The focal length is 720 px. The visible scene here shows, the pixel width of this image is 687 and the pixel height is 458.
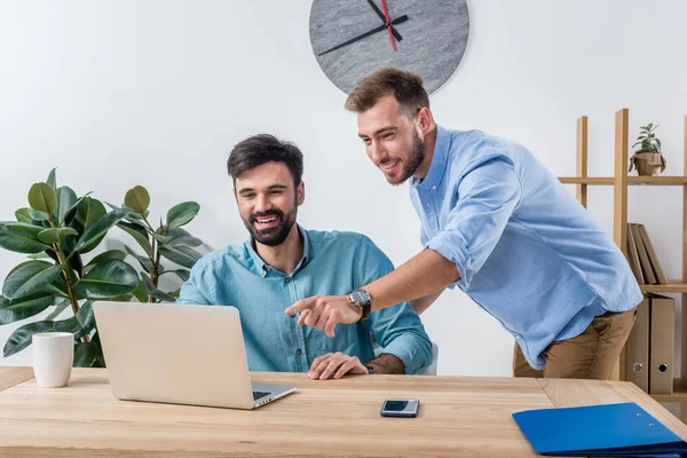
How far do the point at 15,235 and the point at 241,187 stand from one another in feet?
4.06

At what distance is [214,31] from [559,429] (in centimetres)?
272

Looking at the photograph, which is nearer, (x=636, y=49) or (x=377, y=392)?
(x=377, y=392)

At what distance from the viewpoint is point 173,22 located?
346 centimetres

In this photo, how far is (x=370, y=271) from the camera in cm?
226

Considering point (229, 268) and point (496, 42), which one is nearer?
point (229, 268)

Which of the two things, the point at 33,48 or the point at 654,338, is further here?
the point at 33,48

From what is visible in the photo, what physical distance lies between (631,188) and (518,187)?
1604 millimetres

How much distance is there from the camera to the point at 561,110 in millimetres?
3273

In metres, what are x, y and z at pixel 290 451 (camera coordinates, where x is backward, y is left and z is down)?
(-1.19, 0.09, 0.37)

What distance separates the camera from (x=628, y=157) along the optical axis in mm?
3027

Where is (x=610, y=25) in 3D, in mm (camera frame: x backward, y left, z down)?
(-3230, -1200, -913)

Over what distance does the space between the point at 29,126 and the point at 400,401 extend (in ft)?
9.20

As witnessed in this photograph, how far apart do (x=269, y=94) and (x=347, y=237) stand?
4.38 ft

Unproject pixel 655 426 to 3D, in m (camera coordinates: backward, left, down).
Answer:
(-1.25, -0.54, 0.34)

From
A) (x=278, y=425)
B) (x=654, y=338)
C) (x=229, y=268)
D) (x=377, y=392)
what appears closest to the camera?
(x=278, y=425)

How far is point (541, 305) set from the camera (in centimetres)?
213

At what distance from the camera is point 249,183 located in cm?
227

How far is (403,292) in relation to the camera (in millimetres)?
1721

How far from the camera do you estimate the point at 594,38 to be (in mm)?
3240

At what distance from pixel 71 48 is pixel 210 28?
70cm

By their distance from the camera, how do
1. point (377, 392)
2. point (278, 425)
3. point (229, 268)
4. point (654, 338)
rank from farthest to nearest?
point (654, 338) > point (229, 268) > point (377, 392) > point (278, 425)

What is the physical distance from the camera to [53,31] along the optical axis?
3518mm
